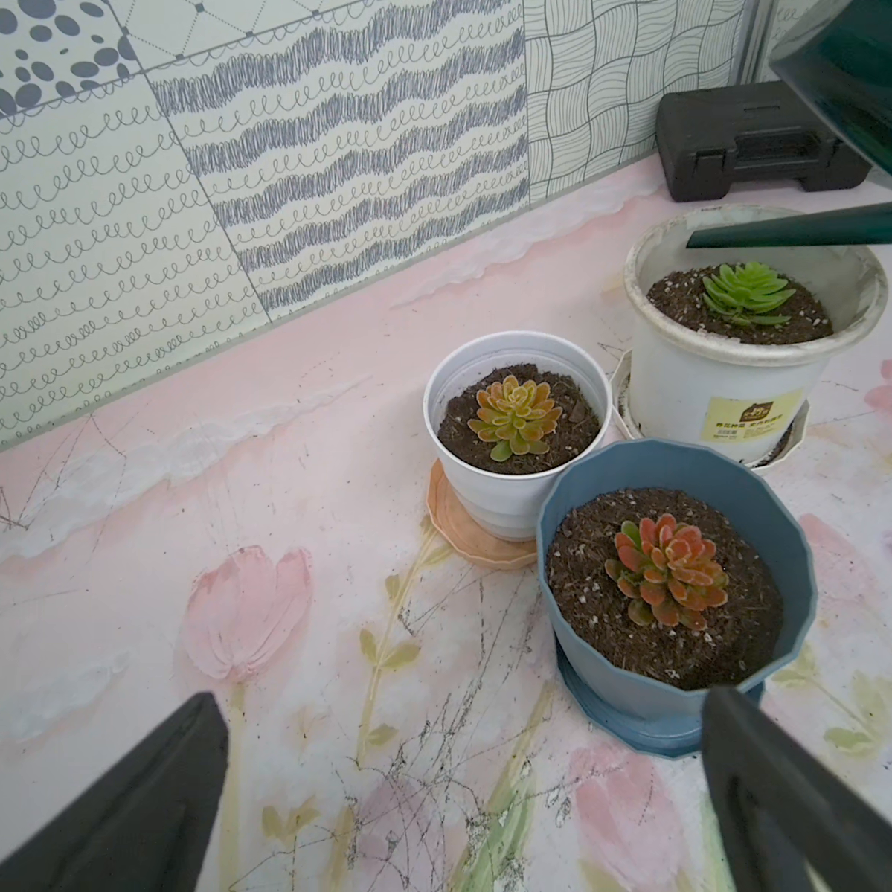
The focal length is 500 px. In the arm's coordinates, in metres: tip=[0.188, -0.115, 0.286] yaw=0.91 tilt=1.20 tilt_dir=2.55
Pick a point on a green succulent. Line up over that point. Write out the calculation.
Green succulent: pixel (748, 289)
Where the gripper would land: (539, 848)
Offset right in the image ≈ 0.189 m
Offset up in the image ≈ 0.294 m
Image right, in the arm's axes = (cos(yaw), sin(yaw)) = (cos(0.91), sin(0.91)) = (0.614, 0.790)
Image up, in the arm's axes = (-sin(yaw), cos(yaw)) = (-0.790, 0.614)
Move = offset right × image right + offset up × image up = 0.189 × (0.614, 0.790) + 0.294 × (-0.790, 0.614) = (-0.116, 0.330) m
Target = tip + move = (0.188, -0.115) + (-0.116, 0.330) = (0.072, 0.215) m
Distance to move = √((-0.116)² + 0.330²) = 0.350 m
Lined up before moving (within 0.02 m)? 0.350 ≥ 0.02, so no
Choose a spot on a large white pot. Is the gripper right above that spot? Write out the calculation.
Large white pot: pixel (719, 392)
Where the gripper would land: (539, 848)
Offset right in the image ≈ 0.153 m
Offset up in the image ≈ 0.229 m
Image right, in the arm's axes = (cos(yaw), sin(yaw)) = (cos(0.91), sin(0.91)) = (0.614, 0.790)
Image up, in the arm's axes = (-sin(yaw), cos(yaw)) = (-0.790, 0.614)
Move = offset right × image right + offset up × image up = 0.153 × (0.614, 0.790) + 0.229 × (-0.790, 0.614) = (-0.087, 0.261) m
Target = tip + move = (0.188, -0.115) + (-0.087, 0.261) = (0.101, 0.146) m
Distance to move = √((-0.087)² + 0.261²) = 0.275 m
Lined up (within 0.02 m)? 0.275 ≥ 0.02, so no
